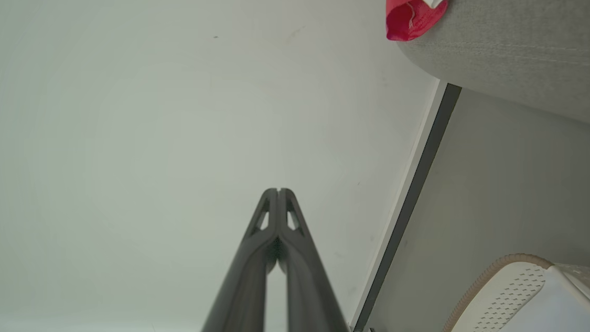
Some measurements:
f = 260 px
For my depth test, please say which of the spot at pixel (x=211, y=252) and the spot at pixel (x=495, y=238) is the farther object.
the spot at pixel (x=211, y=252)
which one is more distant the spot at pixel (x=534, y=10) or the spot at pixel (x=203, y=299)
the spot at pixel (x=203, y=299)
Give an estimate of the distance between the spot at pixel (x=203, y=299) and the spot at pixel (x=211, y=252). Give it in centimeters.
roughly 24.1cm
